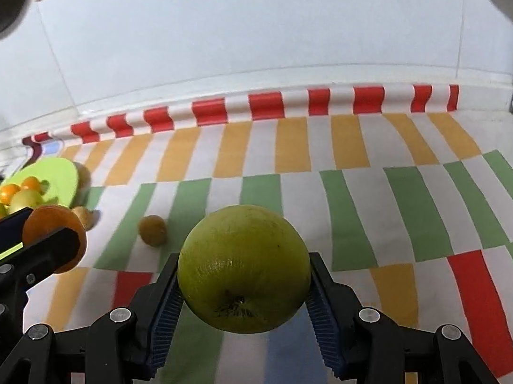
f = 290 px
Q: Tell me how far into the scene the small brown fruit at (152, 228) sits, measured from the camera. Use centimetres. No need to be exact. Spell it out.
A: twenty-four centimetres
